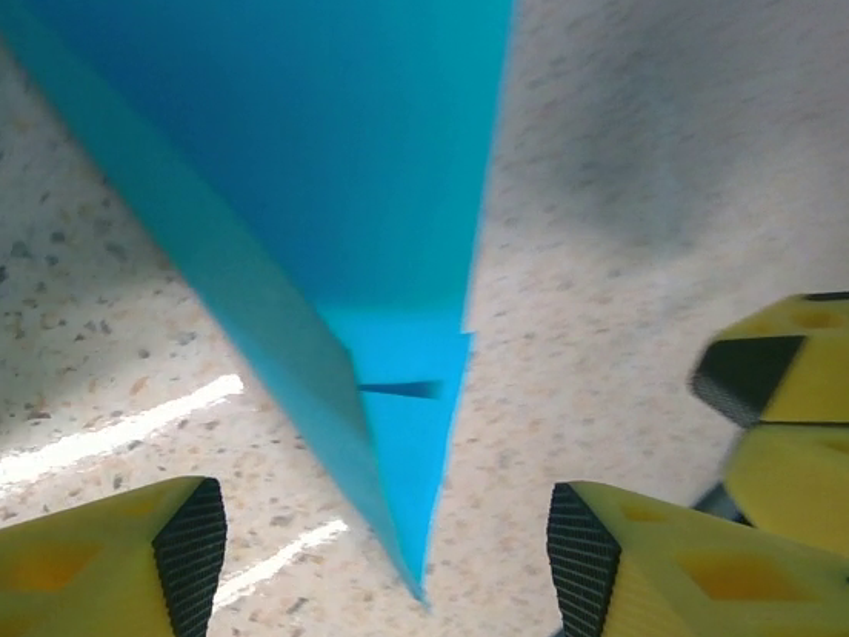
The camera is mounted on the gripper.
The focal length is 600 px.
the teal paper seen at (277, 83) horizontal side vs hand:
Left.
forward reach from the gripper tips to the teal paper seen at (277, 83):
58 mm.
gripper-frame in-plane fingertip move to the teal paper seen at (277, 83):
Left 23 mm and up 54 mm.
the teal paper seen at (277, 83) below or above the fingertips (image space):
Above.
